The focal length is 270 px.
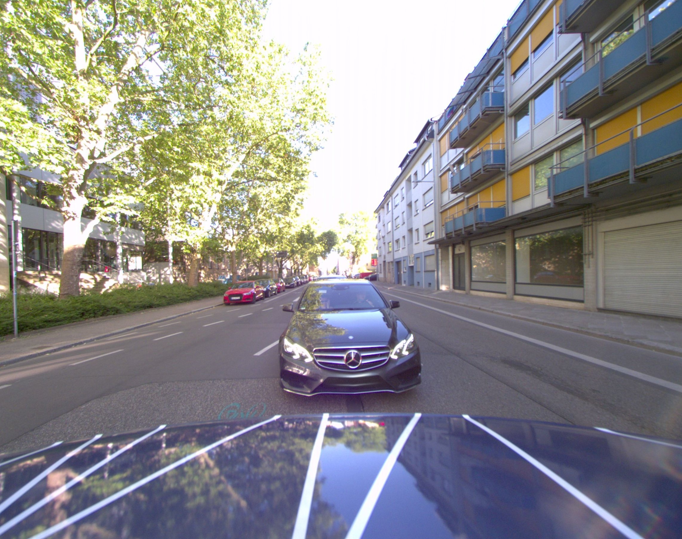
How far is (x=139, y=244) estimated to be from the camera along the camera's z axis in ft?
97.4

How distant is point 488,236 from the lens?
15.3 m

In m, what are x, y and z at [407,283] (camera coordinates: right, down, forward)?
(7.37, 1.58, 31.05)

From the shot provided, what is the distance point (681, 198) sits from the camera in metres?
7.24

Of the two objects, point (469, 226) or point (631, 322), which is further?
point (469, 226)

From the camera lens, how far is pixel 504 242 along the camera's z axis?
14.1 m

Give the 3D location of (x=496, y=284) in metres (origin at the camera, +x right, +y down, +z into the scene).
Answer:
(8.08, 0.80, 14.63)

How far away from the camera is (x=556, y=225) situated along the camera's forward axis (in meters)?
10.9

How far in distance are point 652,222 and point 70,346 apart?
16.0 metres

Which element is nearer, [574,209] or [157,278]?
[574,209]

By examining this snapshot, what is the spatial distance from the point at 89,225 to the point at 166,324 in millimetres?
4950

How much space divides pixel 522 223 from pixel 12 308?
18.9 meters

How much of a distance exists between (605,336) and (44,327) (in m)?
15.5

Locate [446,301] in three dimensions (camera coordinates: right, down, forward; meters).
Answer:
(5.78, 1.81, 15.33)

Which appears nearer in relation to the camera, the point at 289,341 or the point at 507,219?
the point at 289,341

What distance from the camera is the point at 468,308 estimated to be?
41.9 feet

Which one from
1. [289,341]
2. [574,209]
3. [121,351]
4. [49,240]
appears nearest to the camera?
[289,341]

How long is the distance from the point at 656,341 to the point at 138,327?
14.6 metres

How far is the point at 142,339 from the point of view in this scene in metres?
7.73

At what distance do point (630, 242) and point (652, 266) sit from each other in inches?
35.0

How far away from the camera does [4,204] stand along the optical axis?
13365 mm

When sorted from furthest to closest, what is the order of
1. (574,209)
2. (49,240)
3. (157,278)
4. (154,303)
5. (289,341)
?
(157,278) → (49,240) → (154,303) → (574,209) → (289,341)

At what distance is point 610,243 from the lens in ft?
29.4
